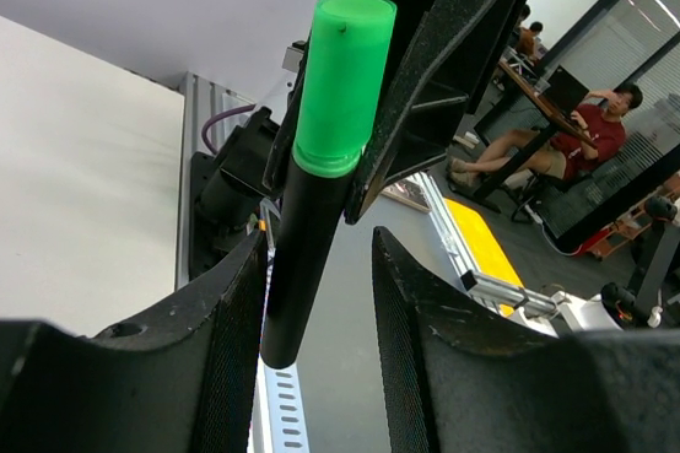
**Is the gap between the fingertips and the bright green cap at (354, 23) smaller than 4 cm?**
nope

